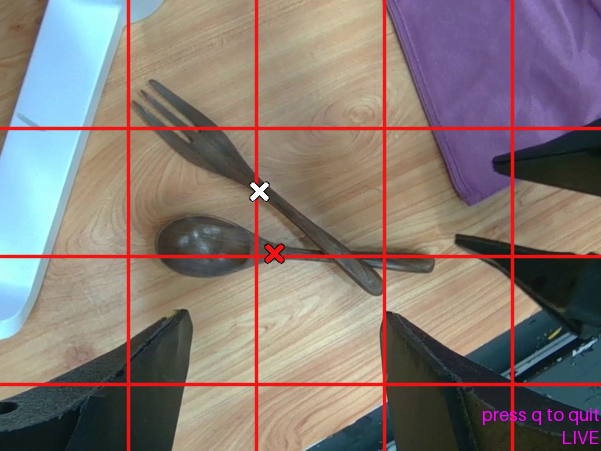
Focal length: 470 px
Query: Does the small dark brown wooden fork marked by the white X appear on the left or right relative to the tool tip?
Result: left
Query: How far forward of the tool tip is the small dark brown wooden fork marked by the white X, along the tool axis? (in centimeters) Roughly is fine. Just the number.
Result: 11
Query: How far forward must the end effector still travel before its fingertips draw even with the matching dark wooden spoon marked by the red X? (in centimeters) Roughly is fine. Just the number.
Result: 9
